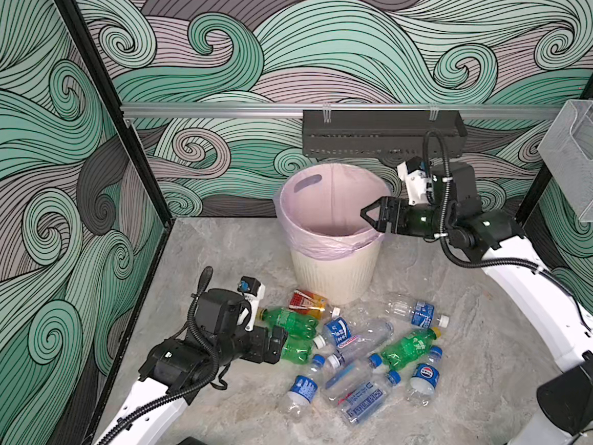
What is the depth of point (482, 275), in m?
1.094
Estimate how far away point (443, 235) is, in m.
0.580
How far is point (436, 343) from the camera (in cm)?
93.3
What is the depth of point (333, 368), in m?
0.889
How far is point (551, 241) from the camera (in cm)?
111.6
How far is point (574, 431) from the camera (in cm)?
46.7
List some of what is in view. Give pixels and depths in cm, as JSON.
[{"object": "Pepsi bottle blue cap", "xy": [425, 377], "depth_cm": 83.2}, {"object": "cream ribbed waste bin", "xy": [351, 280], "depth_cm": 93.1}, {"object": "clear Ganten bottle white cap", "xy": [358, 333], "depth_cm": 92.3}]
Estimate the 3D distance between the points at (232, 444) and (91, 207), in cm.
63.8
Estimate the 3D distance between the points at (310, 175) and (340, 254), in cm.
24.9
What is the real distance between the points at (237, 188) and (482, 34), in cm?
78.8
